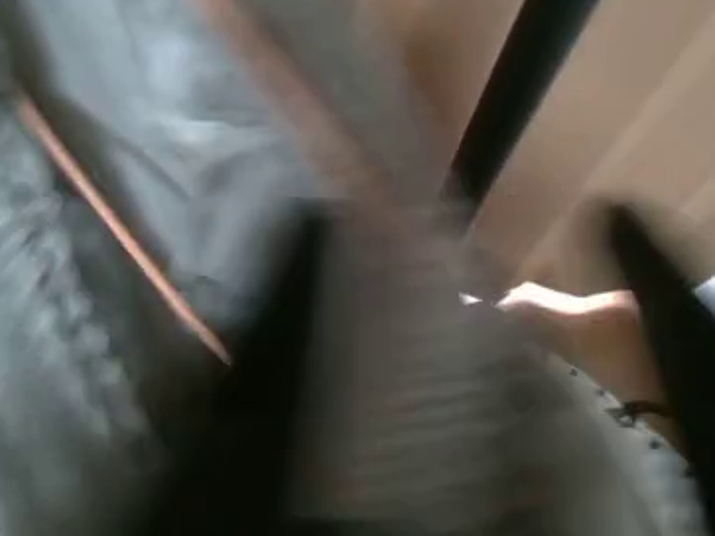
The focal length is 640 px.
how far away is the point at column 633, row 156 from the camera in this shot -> 828 mm
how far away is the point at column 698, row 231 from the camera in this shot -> 997 mm
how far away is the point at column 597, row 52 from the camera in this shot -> 627 mm
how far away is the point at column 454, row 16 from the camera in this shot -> 550 mm
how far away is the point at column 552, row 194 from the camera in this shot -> 914 mm
